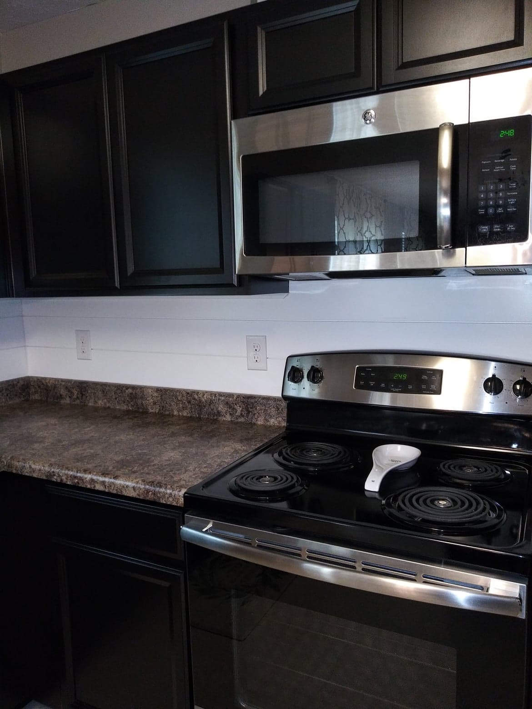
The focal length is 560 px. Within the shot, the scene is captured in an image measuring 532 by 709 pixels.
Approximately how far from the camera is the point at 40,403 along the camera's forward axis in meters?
2.25

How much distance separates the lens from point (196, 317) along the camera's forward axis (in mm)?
1950

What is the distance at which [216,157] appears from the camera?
1.52 meters

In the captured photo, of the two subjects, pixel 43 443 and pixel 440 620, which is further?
pixel 43 443

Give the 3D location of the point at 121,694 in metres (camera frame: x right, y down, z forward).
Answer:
(-0.39, 0.92, 1.51)

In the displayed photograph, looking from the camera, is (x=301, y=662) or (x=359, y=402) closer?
(x=301, y=662)

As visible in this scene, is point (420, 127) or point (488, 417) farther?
point (488, 417)

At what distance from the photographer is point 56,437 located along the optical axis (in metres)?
1.72

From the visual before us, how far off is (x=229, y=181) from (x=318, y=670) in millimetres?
1190

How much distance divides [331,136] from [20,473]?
120 centimetres

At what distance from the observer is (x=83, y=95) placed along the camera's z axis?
171 centimetres

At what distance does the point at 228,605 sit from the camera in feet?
4.08

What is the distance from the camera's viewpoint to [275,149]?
1400 millimetres

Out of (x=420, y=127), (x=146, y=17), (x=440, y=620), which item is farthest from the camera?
(x=146, y=17)

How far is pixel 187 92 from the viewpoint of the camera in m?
1.54

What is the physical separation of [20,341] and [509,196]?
6.37ft

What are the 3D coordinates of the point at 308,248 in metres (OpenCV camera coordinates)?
(0.10, -0.26, 1.38)

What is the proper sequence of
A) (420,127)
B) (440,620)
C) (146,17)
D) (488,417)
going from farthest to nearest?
(146,17), (488,417), (420,127), (440,620)

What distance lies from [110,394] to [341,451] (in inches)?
40.3

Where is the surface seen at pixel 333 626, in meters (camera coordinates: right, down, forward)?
(0.13, 0.55, 1.12)

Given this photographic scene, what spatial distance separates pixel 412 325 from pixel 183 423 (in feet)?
2.65

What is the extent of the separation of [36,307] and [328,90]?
1.52 meters

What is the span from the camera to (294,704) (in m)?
1.18
